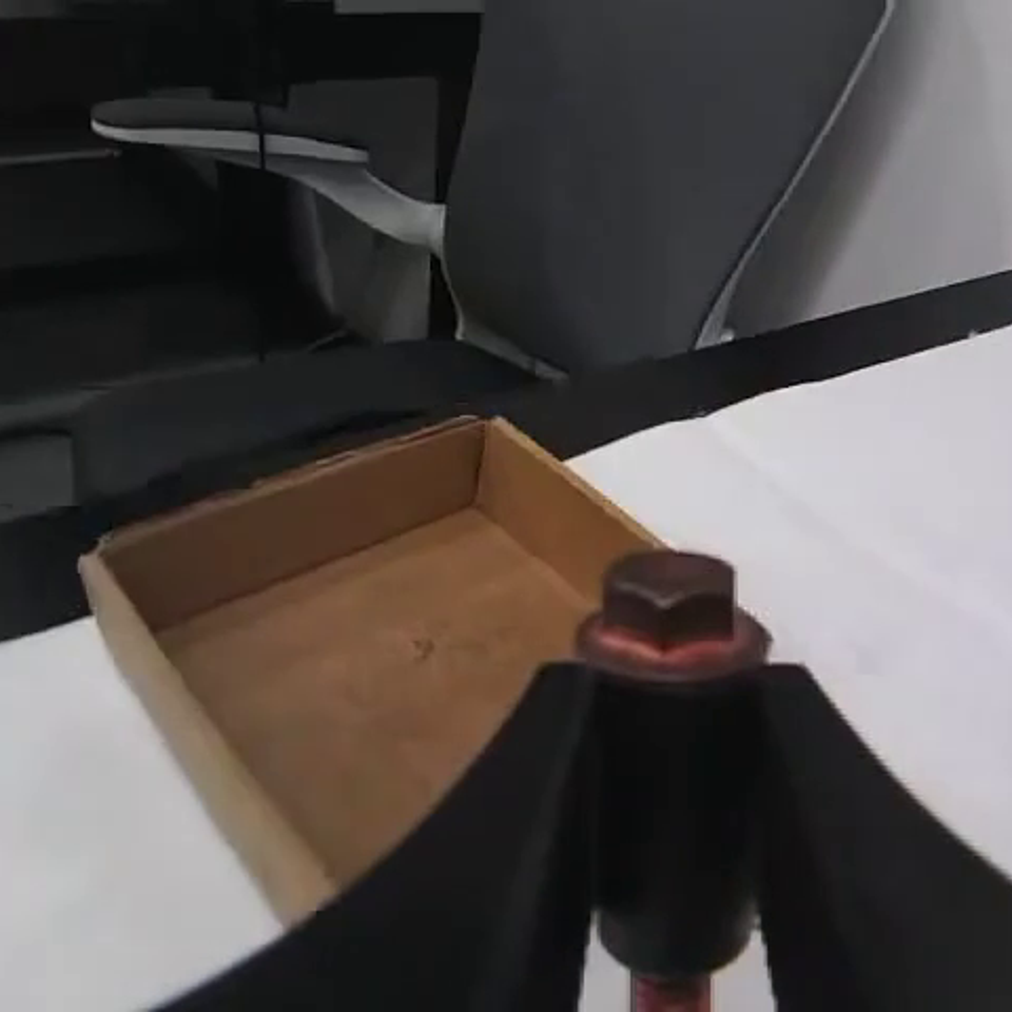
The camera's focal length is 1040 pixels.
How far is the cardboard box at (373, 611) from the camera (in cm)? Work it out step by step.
True size ≈ 15.8 cm
Edge pixels: (173, 748), (574, 474)
Size in the image = √((574 - 173)² + (748 - 474)²) = 486 px
Distance = focal length × true size / size in the image = 1040 × 15.8 / 486 = 33.8 cm
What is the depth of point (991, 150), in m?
0.77
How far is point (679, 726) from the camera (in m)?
0.10
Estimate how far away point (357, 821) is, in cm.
29.7
